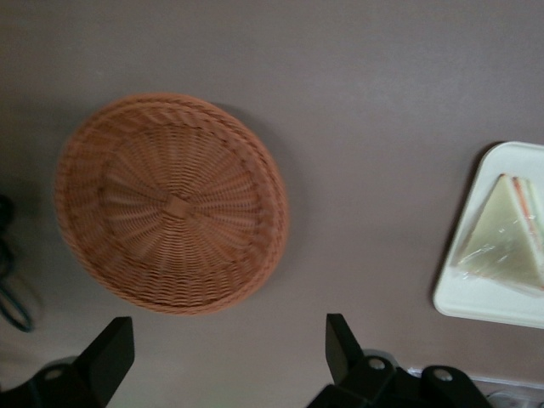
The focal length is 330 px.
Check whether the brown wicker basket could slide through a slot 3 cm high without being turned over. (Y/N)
N
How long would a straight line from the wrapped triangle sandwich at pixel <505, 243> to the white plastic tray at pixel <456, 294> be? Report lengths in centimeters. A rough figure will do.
about 10 cm
